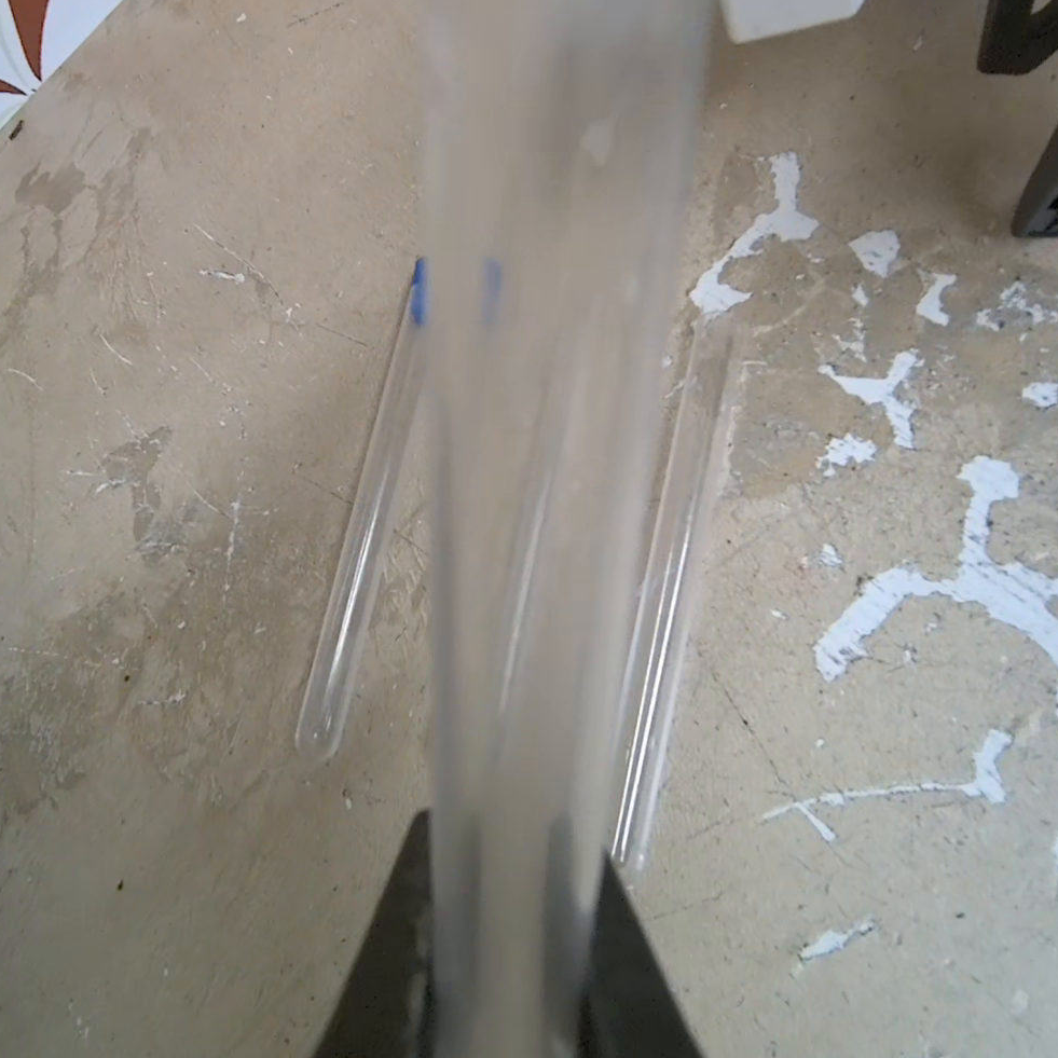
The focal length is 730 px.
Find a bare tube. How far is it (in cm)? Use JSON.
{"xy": [334, 672], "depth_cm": 23.2}
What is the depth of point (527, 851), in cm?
8.7
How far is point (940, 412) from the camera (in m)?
0.20
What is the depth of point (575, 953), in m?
0.07
